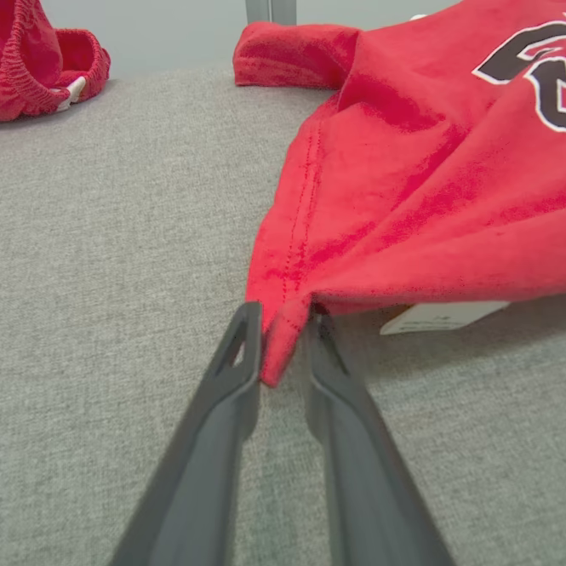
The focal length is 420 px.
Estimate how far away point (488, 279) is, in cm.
12.0
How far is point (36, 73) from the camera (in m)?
0.260
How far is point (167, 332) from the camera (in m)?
0.149
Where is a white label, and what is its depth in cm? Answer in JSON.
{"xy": [437, 316], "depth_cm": 13.5}
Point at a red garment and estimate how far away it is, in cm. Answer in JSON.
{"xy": [501, 175], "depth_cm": 16.7}
